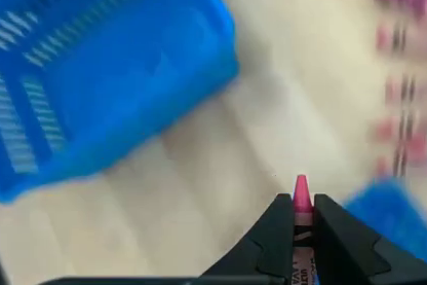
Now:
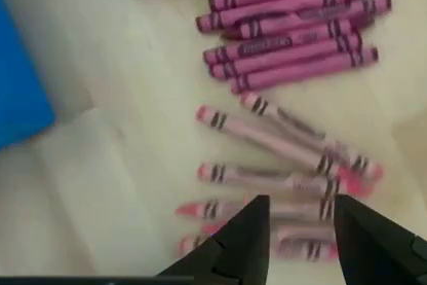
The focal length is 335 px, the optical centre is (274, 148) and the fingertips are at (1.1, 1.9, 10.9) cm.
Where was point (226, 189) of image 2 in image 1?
[418, 105]
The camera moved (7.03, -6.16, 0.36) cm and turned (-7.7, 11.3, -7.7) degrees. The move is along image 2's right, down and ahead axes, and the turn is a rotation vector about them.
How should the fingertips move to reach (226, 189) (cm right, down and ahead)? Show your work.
Match in image 1: (418, 105)
Lens distortion: small
With the camera's turn undone = (418, 105) rotated by (7.7, -11.3, 7.7) degrees = (354, 77)
Disparity in x = 354 − 226 = 128 px
Pixels from centre = 354 − 274 = 80 px
Depth = (focal length × move right − pixels from centre × move ahead) ÷ disparity = (335 × 7.03 − 80 × 0.36) ÷ 128 = (2355.05 − 28.8) ÷ 128 = 2326.25 ÷ 128 = 18.2 cm
Right of the camera = (x − centre x) × depth ÷ focal length = (226 − 274) × 18.2 ÷ 335 = -2.6 cm
Down from the camera = (y − centre y) × depth ÷ focal length = (189 − 148) × 18.2 ÷ 335 = 2.2 cm
Offset = (right, down, depth) − fingertips = (-2.6, 2.2, 18.2) − (1.1, 1.9, 10.9) = (-3.7, 0.3, 7.3) cm
Between the fingers? no
